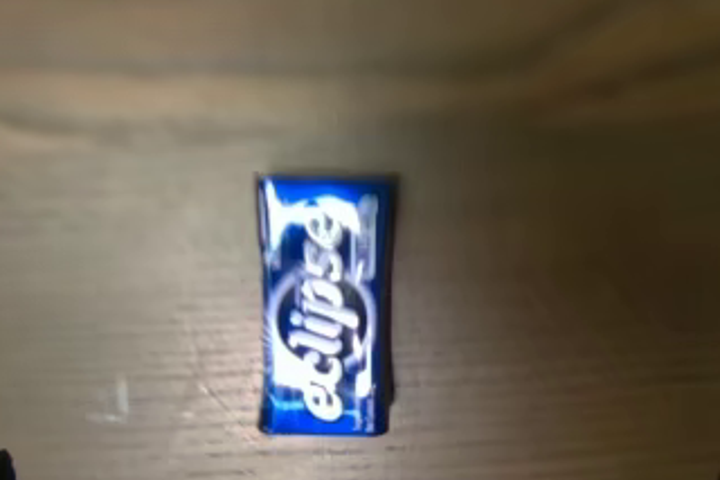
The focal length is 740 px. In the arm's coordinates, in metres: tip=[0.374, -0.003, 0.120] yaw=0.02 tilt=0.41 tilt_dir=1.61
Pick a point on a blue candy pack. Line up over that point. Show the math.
Blue candy pack: pixel (322, 332)
Spot straight below the gripper: (389, 294)
Offset right in the picture: about -0.019 m
Offset up in the picture: about -0.011 m
Picture right, in the arm's axes = (cos(yaw), sin(yaw)) = (cos(0.02), sin(0.02)) = (1.000, 0.020)
Picture up, in the arm's axes = (-sin(yaw), cos(yaw)) = (-0.020, 1.000)
Move = offset right * picture right + offset up * picture up = -0.019 * (1.000, 0.020) + (-0.011) * (-0.020, 1.000) = (-0.019, -0.011) m
Goal = tip + move = (0.374, -0.003) + (-0.019, -0.011) = (0.355, -0.014) m
Length of the move = sqrt((-0.019)^2 + (-0.011)^2) = 0.022 m
Lined up to begin with (within 0.02 m)? 0.022 >= 0.02, so no
